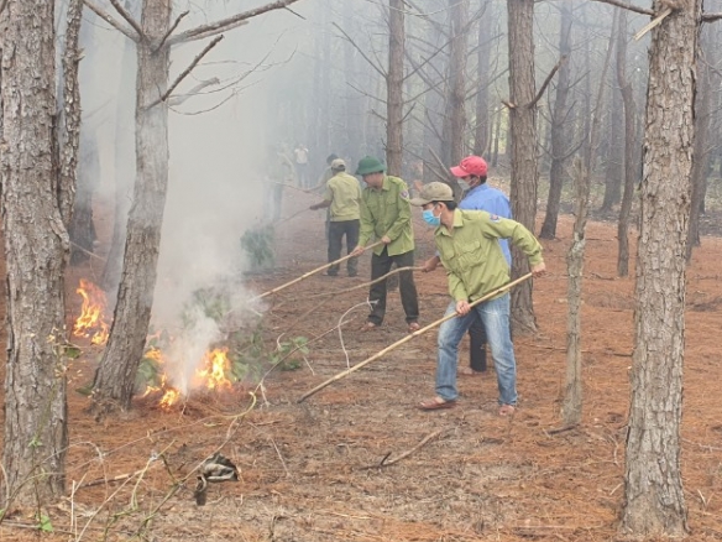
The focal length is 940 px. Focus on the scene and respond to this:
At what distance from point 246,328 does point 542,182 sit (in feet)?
83.4

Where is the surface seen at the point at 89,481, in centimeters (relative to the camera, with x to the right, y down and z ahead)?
(-153, 120, 548)

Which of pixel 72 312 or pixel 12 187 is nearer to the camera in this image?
pixel 12 187

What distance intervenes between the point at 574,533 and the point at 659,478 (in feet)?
1.78

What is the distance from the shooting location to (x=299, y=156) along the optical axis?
32315 mm

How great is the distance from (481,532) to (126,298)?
10.6 ft

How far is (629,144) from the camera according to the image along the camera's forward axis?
595 inches

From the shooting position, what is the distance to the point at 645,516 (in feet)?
15.6

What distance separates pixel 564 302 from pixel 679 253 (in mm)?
8045

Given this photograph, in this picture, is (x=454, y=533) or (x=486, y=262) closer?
(x=454, y=533)

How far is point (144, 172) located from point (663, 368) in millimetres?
4014

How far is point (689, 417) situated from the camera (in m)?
7.07

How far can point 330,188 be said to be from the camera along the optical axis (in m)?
13.7

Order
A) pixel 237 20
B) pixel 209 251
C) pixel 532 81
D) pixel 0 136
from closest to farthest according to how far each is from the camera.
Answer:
pixel 0 136, pixel 237 20, pixel 532 81, pixel 209 251

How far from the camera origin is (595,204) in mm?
30191

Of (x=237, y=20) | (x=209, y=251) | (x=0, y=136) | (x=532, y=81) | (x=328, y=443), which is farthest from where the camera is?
(x=209, y=251)

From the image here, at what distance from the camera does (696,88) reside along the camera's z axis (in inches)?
179

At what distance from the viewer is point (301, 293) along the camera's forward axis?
12967 millimetres

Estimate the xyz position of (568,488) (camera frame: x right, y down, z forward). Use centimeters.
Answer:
(126, 132, 560)

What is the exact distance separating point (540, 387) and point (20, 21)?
5.24 meters

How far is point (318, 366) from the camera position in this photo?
895 cm

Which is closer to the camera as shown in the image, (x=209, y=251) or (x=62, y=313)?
(x=62, y=313)

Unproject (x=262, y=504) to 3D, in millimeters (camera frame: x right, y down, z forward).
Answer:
(-540, 1301, 5299)
